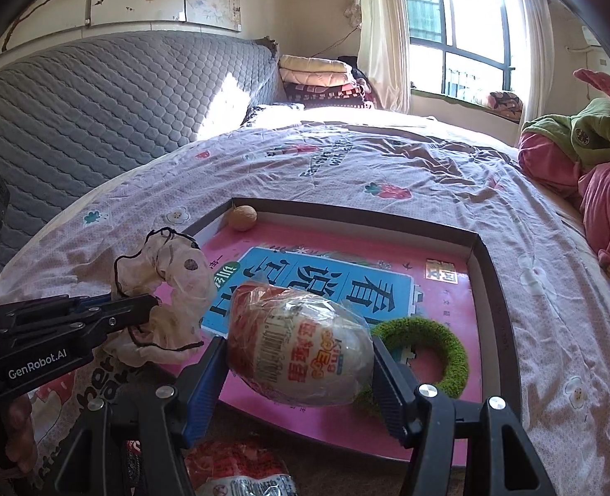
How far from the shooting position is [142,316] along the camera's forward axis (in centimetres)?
13.2

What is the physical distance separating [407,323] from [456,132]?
1.221 m

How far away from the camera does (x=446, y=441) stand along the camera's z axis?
4.5 centimetres

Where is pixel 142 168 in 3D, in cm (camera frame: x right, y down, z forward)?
(-47.9, -25.1, 61.9)

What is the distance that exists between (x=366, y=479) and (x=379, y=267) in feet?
0.588

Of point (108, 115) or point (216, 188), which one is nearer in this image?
point (216, 188)

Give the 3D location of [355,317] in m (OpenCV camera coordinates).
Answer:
(0.022, 0.030, 0.106)

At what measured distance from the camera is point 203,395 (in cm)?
7.4

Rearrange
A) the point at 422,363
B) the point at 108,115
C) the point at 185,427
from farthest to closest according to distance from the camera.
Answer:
the point at 108,115
the point at 422,363
the point at 185,427

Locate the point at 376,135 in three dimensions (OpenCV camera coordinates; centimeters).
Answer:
(21.8, -34.6, 70.0)

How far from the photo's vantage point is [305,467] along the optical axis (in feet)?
0.315

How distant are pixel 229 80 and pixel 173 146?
53.3 cm

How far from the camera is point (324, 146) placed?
57.8cm

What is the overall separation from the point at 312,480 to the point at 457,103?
296.8 cm

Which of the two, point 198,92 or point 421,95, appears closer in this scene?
point 198,92

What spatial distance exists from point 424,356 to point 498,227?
0.274 m

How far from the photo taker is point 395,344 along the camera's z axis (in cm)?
14.8

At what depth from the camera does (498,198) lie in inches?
14.37

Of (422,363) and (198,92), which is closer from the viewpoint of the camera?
(422,363)

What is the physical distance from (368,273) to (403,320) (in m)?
0.077

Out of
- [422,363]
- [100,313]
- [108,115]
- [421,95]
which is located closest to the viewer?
[100,313]

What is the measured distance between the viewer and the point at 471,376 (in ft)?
0.408

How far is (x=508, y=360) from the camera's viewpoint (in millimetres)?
110
